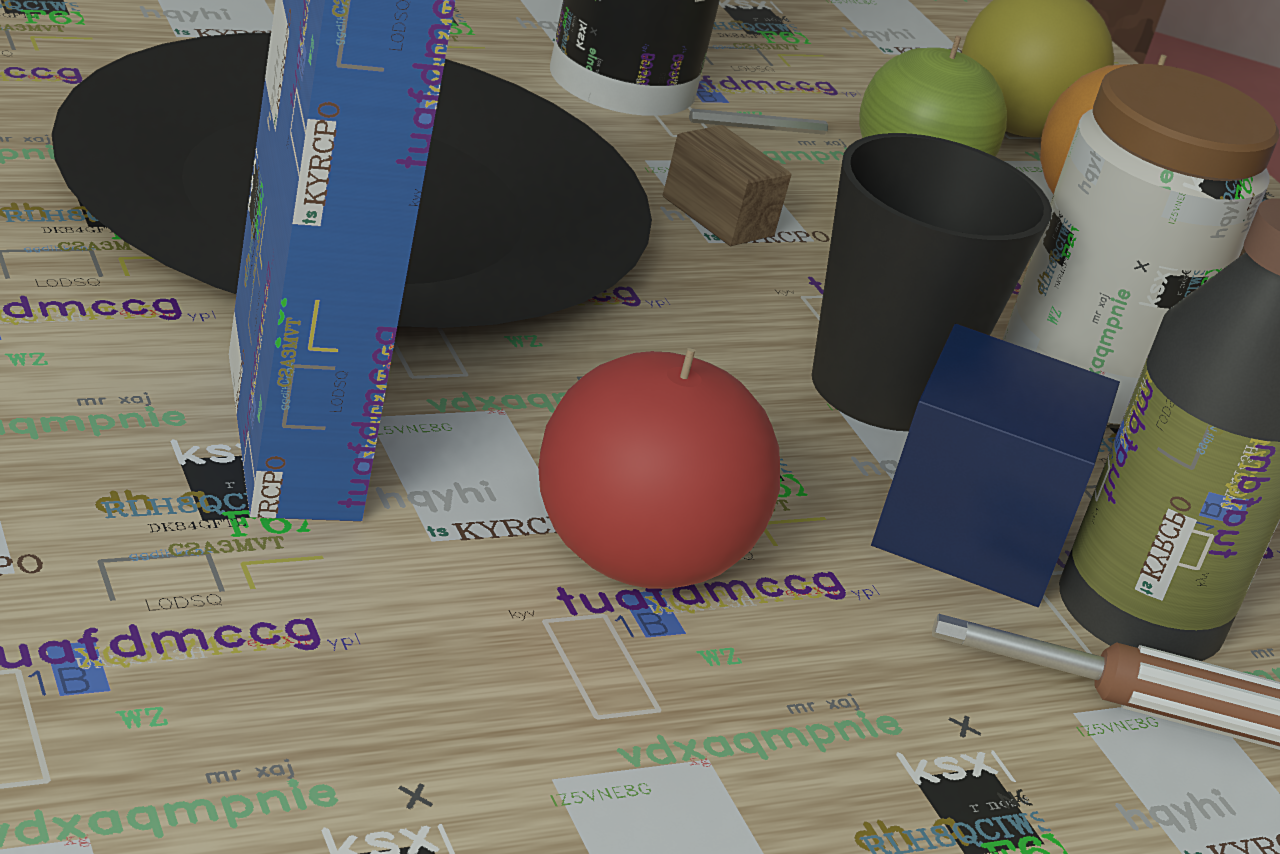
Determine the distance from the ball located at (1037, 53) to the block located at (995, 464).
(a) 68.5 centimetres (b) 36.0 centimetres (c) 18.9 centimetres (d) 130.3 centimetres
(b) 36.0 centimetres
Tell me the distance from the viewpoint to the ball located at (1037, 53).
(a) 57.2 centimetres (b) 104.4 centimetres
(b) 104.4 centimetres
how far away is the block located at (995, 464) from the camera in this shot
(a) 35.7 centimetres (b) 321.8 centimetres (c) 154.7 centimetres (d) 74.3 centimetres
(d) 74.3 centimetres
From the camera's viewpoint, is the jar located at (1141, 217) closer in than the spot at (860, 18)?
(a) Yes (b) No
(a) Yes
i need the depth for the spot at (1055, 257)
(a) 85.3 centimetres (b) 36.7 centimetres (c) 56.0 centimetres (d) 24.1 centimetres
(a) 85.3 centimetres
Can you tell me which is farther away, the spot at (265, 340) or the spot at (487, 300)?
(a) the spot at (265, 340) (b) the spot at (487, 300)
(b) the spot at (487, 300)
Pick the farther one: the spot at (349, 116) or the spot at (249, 31).
(a) the spot at (249, 31) (b) the spot at (349, 116)
(a) the spot at (249, 31)
